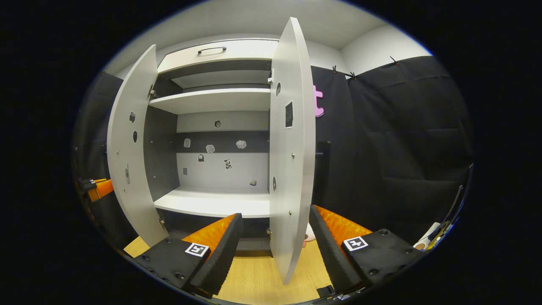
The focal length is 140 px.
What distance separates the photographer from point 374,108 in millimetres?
436

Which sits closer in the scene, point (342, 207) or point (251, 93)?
point (251, 93)

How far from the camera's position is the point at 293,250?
0.099 metres

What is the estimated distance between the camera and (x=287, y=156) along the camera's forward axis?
0.404 feet

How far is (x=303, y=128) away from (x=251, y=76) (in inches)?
13.16

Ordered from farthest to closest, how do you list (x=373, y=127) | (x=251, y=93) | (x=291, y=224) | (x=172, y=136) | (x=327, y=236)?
(x=373, y=127) > (x=172, y=136) > (x=251, y=93) > (x=291, y=224) > (x=327, y=236)

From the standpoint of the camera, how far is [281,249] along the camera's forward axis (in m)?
0.141

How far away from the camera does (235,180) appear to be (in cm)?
38.7

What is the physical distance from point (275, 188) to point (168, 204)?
0.867 ft

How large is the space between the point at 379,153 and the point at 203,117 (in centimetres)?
66.5

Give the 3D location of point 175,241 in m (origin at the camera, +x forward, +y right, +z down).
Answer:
(0.053, -0.062, 0.063)

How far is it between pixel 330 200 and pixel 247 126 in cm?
48.7

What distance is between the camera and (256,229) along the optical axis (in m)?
0.307

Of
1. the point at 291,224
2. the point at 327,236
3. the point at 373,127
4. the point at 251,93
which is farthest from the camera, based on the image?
the point at 373,127

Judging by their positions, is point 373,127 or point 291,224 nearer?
point 291,224

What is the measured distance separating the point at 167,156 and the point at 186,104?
0.174 m

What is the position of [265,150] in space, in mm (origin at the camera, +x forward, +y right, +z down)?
(391, -18, -19)

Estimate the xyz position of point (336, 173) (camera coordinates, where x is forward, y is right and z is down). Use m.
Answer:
(0.525, 0.276, 0.087)

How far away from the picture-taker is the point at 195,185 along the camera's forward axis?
0.366 m

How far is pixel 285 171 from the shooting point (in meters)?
0.128

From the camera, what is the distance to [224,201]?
29.1 cm

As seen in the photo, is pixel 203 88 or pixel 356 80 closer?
pixel 203 88

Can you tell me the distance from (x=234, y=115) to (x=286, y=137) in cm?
29.0
